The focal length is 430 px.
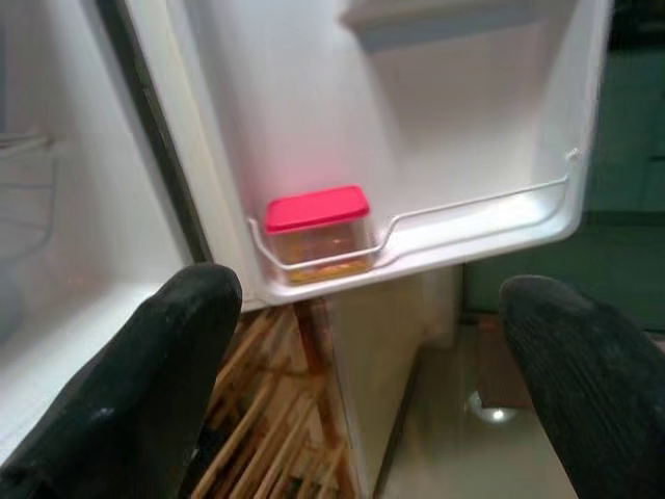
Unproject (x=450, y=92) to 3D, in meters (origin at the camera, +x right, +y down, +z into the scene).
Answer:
(0.108, -0.148, 0.398)

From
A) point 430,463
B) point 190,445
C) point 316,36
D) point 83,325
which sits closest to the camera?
point 190,445

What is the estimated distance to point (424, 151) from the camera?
1.378 ft

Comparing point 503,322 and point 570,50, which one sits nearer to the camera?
point 503,322

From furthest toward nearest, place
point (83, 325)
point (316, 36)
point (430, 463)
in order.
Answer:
point (430, 463), point (83, 325), point (316, 36)

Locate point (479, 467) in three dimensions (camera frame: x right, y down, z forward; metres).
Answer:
(0.301, 0.459, 0.886)

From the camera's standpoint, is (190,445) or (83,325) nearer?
(190,445)

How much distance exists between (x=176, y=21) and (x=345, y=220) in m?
0.211

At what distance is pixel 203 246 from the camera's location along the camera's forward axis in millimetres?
472

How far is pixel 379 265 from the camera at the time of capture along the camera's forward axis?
1.316ft

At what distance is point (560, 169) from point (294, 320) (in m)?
0.358

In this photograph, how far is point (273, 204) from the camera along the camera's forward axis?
0.412 metres

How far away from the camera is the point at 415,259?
40.7 centimetres

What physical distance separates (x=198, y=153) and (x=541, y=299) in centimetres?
36.8

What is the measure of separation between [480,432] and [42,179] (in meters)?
0.927

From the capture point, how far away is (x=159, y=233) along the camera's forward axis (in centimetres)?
48.2

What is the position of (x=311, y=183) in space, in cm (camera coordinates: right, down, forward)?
(-2.4, -6.4, 41.4)

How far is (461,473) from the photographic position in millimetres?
885

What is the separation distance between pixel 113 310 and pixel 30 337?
83 mm

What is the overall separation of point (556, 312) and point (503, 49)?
1.244ft

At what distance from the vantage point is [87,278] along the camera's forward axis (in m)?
0.505

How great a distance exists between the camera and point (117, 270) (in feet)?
1.714

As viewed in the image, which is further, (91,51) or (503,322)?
(91,51)
